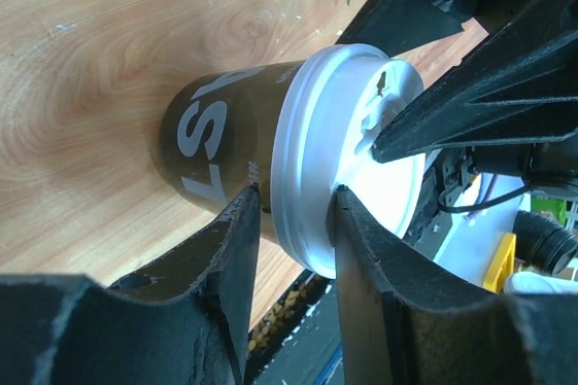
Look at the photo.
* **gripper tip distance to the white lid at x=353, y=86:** 4.0 centimetres
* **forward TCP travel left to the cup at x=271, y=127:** 1.6 centimetres
